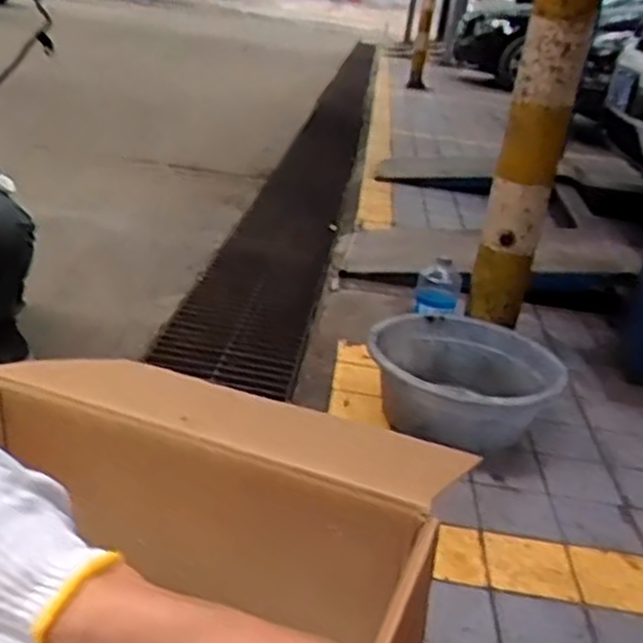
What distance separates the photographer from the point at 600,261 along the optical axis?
2540mm

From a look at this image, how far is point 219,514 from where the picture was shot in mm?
798

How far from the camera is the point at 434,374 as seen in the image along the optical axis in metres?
1.939

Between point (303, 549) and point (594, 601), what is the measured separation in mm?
752

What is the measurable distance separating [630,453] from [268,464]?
125.1cm

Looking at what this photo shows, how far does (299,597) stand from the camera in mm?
769

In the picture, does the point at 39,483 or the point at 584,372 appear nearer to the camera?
the point at 39,483

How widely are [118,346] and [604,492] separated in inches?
51.77

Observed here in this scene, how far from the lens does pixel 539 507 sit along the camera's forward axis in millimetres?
1518

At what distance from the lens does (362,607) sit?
28.99 inches

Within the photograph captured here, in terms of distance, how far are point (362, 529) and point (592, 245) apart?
7.187 ft

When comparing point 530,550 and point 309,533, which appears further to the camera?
point 530,550

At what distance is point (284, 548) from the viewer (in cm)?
77.2

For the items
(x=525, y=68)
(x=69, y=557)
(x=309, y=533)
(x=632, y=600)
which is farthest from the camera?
(x=525, y=68)

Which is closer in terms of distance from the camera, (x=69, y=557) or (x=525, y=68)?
(x=69, y=557)

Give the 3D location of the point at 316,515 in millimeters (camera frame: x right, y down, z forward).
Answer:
(-6, 191, 751)

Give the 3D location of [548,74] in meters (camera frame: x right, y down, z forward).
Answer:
(0.505, -0.551, 1.750)

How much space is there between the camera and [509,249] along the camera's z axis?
1948 mm

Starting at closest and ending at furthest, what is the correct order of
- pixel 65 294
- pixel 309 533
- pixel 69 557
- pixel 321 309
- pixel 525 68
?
1. pixel 69 557
2. pixel 309 533
3. pixel 525 68
4. pixel 65 294
5. pixel 321 309

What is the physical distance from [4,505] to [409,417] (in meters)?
1.307

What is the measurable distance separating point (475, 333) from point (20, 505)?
1592 millimetres

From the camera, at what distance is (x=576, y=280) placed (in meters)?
2.457

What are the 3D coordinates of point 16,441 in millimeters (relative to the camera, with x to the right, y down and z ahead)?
(-361, 142, 886)
